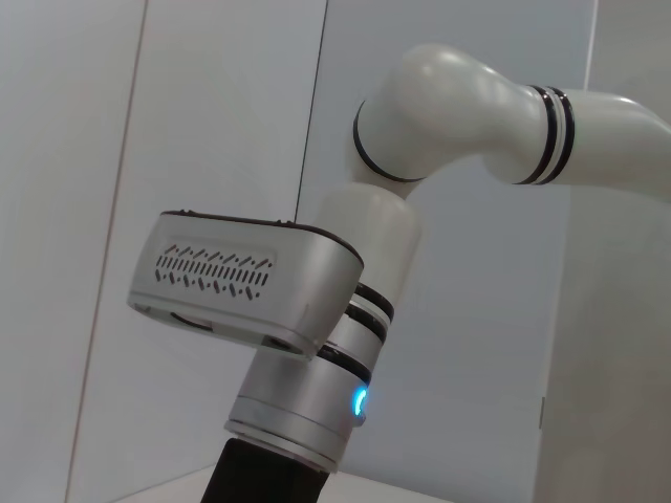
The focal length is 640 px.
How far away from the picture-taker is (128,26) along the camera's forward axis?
0.591 m

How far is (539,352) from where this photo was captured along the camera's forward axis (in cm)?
88.4

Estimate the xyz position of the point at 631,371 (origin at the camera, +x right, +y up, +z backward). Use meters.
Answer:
(0.750, -0.290, -1.597)

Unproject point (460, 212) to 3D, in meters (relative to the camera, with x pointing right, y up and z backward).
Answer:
(0.192, 0.061, -0.928)

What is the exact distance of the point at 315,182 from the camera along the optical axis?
3.202 feet

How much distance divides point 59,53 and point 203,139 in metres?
0.227

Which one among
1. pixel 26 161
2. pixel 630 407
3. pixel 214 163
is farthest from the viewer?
pixel 630 407

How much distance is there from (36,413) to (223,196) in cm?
34.0

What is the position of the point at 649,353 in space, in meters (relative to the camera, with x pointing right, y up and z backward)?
(0.792, -0.246, -1.593)

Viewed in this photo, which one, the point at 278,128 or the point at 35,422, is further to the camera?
the point at 278,128

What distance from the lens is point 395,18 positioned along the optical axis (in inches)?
37.81

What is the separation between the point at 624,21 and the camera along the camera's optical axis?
1700 millimetres

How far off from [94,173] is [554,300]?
62.8 centimetres

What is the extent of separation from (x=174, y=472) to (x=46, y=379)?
256mm

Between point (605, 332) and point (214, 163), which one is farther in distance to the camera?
point (605, 332)

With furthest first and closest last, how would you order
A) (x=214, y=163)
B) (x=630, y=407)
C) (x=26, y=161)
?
(x=630, y=407) → (x=214, y=163) → (x=26, y=161)

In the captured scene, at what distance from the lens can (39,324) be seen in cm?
52.9

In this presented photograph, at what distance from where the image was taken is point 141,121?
2.034 feet

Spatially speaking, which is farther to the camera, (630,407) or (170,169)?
(630,407)

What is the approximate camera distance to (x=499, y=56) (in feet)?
3.021

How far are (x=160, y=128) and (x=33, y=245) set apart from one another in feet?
0.639

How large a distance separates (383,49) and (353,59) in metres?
0.046

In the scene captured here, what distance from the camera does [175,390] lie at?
731 millimetres
